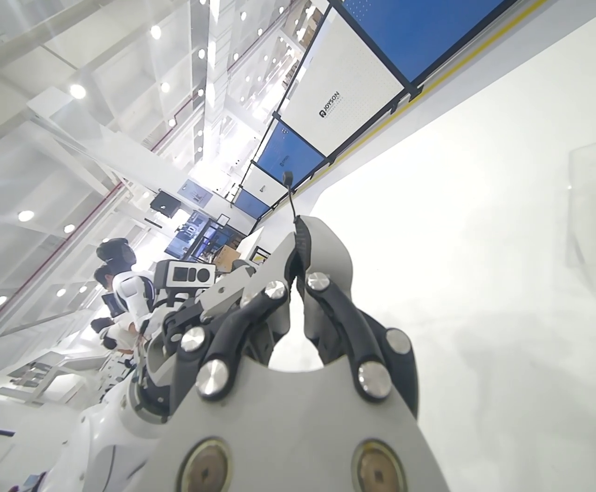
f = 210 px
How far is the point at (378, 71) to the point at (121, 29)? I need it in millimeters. 3690 millimeters
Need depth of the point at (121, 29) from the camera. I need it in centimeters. 291.0 centimeters
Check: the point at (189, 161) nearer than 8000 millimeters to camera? yes
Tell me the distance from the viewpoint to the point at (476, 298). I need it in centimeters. 18.4 centimeters
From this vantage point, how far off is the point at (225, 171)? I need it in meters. 5.691 meters
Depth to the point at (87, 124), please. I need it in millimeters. 3078 millimeters
